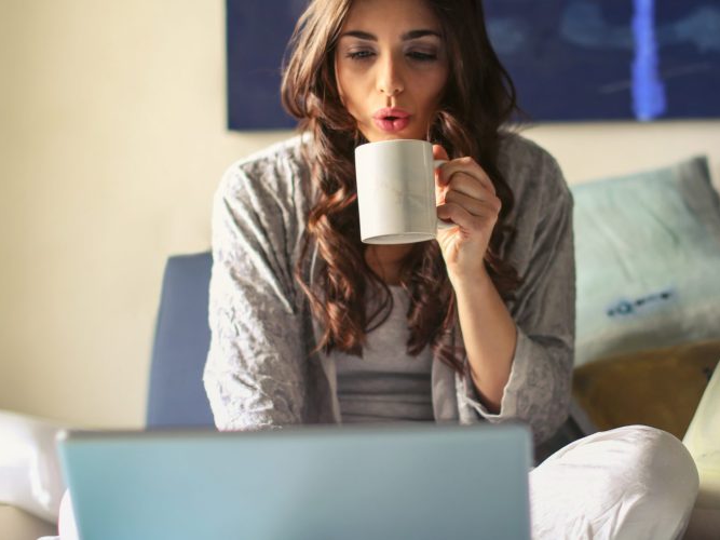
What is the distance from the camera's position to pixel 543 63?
8.27ft

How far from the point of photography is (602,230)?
2.28 meters

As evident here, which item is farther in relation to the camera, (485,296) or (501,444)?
(485,296)

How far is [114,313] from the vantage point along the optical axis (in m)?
2.80

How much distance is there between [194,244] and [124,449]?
1.79 m

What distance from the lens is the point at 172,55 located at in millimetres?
2723

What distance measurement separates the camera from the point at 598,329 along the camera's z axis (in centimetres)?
216

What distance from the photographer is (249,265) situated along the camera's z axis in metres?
1.83

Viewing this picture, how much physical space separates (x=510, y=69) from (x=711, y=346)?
0.79 meters

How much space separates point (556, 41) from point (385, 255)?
2.70 feet

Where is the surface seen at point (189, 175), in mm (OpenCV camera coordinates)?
(-357, -198, 2732)

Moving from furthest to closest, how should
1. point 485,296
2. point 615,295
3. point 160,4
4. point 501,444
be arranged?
point 160,4
point 615,295
point 485,296
point 501,444

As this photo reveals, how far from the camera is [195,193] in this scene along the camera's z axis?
2733 mm

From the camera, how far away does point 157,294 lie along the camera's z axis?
278 cm

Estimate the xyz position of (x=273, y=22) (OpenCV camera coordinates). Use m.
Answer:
(-0.17, -0.50, 2.63)

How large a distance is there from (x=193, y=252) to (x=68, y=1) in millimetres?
595

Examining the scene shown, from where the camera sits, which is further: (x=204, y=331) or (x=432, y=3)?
(x=204, y=331)

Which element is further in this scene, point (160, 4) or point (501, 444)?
point (160, 4)

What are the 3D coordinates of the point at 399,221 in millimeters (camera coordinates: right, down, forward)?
(43, -52, 1379)

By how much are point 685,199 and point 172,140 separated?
1.09 meters

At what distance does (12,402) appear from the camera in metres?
2.87

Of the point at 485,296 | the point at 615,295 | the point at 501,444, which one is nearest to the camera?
the point at 501,444

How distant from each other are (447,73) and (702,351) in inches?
24.1
